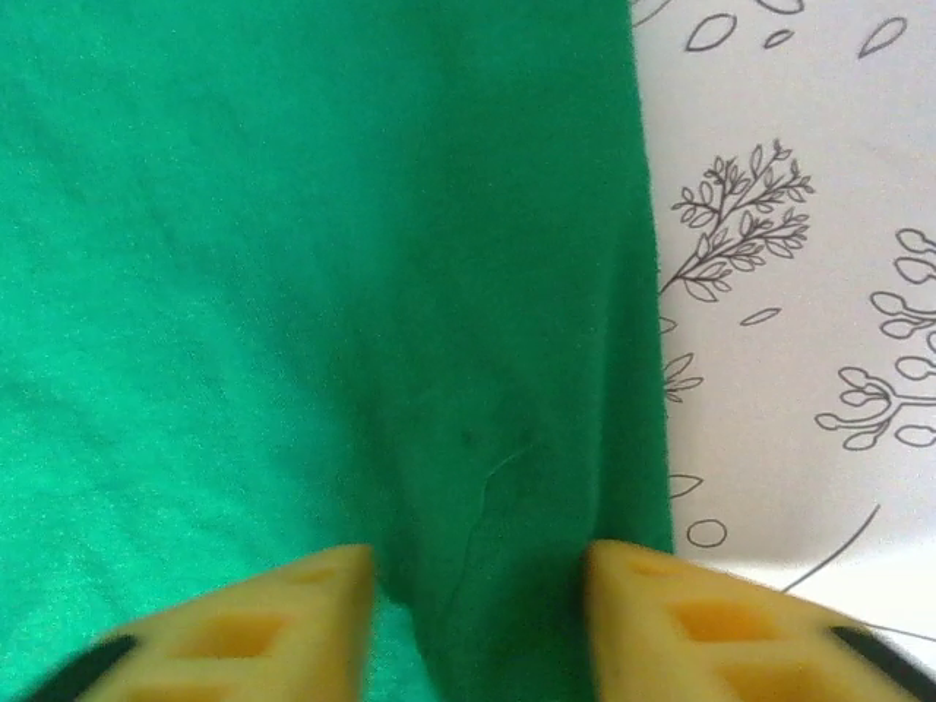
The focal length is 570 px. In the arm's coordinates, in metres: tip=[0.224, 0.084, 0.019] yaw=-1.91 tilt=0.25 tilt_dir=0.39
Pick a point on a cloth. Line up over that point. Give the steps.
Cloth: at (329, 262)
Spot straight below the gripper: (479, 568)
Offset right in the image ≈ -0.024 m
Offset up in the image ≈ 0.050 m
Image right, in the arm's axes = (cos(yaw), sin(yaw)) = (cos(-1.91), sin(-1.91)) = (-0.333, -0.943)
Image up, in the arm's axes = (-sin(yaw), cos(yaw)) = (0.943, -0.333)
Move = offset right × image right + offset up × image up = -0.024 × (-0.333, -0.943) + 0.050 × (0.943, -0.333) = (0.055, 0.006) m
New position = tip + move = (0.224, 0.084) + (0.055, 0.006) = (0.279, 0.090) m
Length of the move = √(0.055² + 0.006²) = 0.055 m
Already lined up (within 0.02 m)? 0.055 ≥ 0.02, so no
